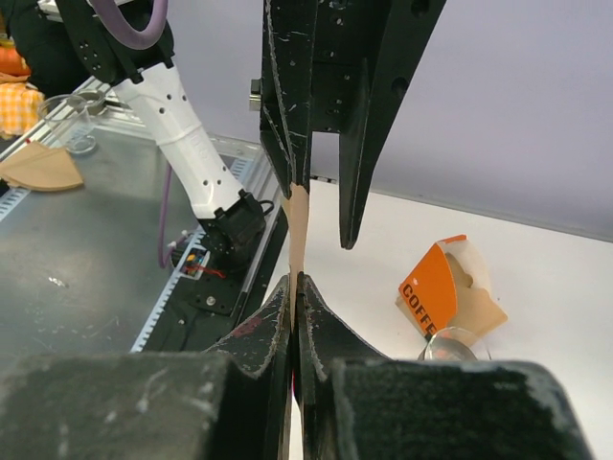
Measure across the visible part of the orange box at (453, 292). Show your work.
True size ≈ 13.5 cm
Endpoints: (411, 321), (486, 271)
Apparent size = sqrt((486 - 411)^2 + (321 - 271)^2) = 90 px
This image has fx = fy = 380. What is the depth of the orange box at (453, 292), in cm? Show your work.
Depth = focal length * true size / apparent size = 380 * 13.5 / 90 = 57.0 cm
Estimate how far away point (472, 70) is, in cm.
61.4
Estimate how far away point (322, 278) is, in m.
0.635
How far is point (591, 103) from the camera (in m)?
0.608
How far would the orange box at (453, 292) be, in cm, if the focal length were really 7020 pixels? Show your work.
Depth = focal length * true size / apparent size = 7020 * 13.5 / 90 = 1053.0 cm
